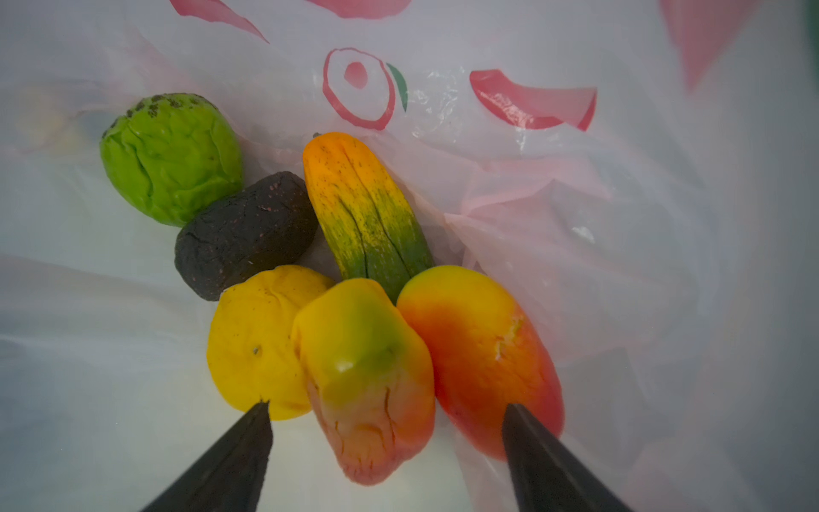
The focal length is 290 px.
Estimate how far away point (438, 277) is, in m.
0.120
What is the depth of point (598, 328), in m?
0.155
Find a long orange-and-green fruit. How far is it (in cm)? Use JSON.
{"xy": [363, 208], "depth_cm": 14.3}
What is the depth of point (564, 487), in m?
0.063
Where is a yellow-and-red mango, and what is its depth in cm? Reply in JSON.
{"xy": [363, 376], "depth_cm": 8.4}
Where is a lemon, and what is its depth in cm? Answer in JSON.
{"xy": [253, 341], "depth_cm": 12.5}
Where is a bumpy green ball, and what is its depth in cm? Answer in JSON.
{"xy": [171, 159], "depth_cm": 15.3}
